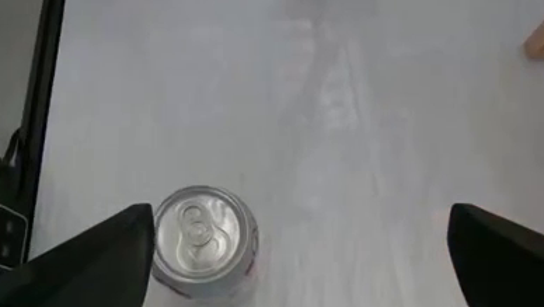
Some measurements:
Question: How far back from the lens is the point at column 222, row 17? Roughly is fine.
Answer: 46 centimetres.

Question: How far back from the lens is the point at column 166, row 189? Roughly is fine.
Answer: 38 centimetres.

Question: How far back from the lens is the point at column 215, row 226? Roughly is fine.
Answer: 25 centimetres.

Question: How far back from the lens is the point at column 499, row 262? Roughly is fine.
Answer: 9 centimetres.

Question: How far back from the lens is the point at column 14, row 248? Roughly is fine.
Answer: 32 centimetres.

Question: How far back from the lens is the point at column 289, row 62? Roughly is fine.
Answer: 44 centimetres.

